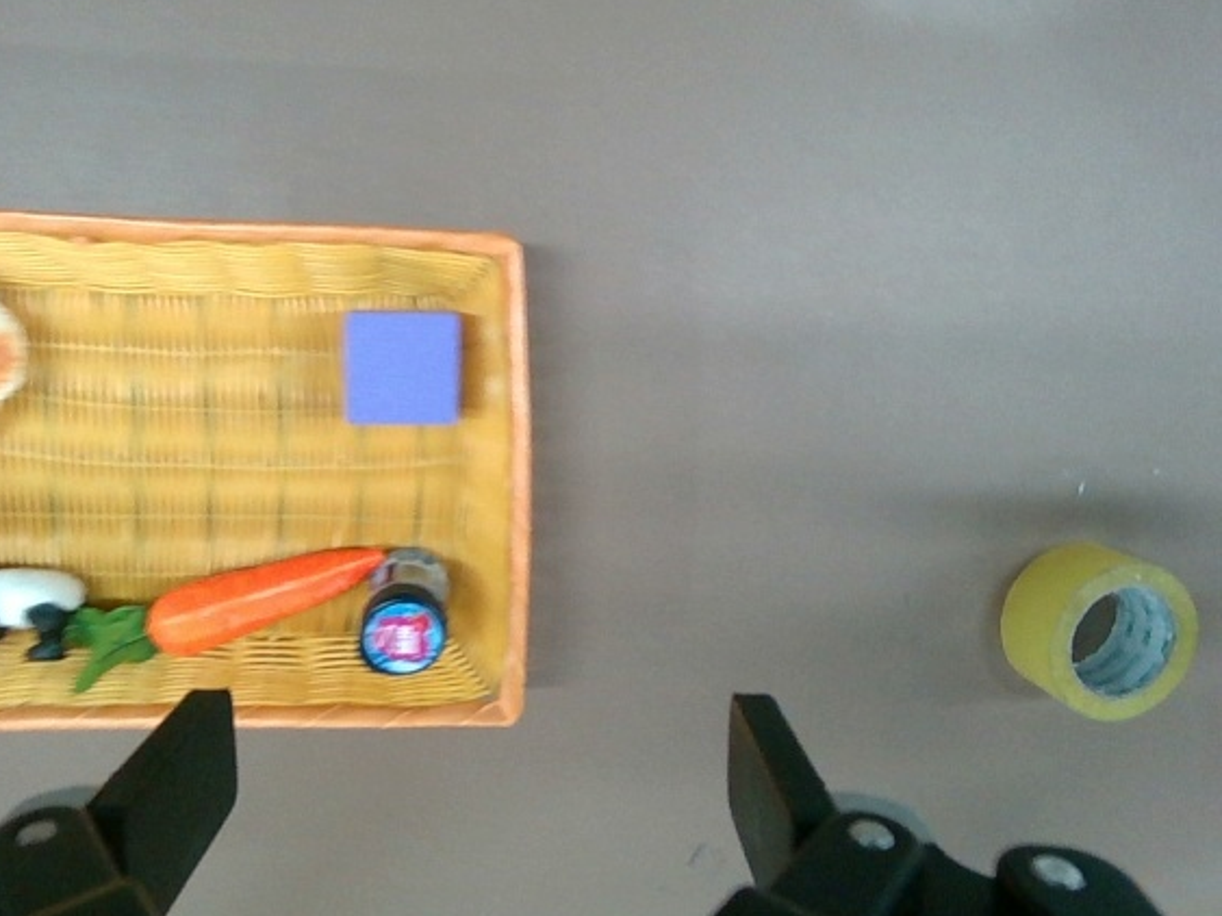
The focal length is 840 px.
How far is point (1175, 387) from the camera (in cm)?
58.7
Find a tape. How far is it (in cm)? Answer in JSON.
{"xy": [1123, 676], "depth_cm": 57.2}
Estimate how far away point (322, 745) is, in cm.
55.2
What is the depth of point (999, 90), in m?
0.541
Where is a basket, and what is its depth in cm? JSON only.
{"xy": [176, 443], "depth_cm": 50.9}
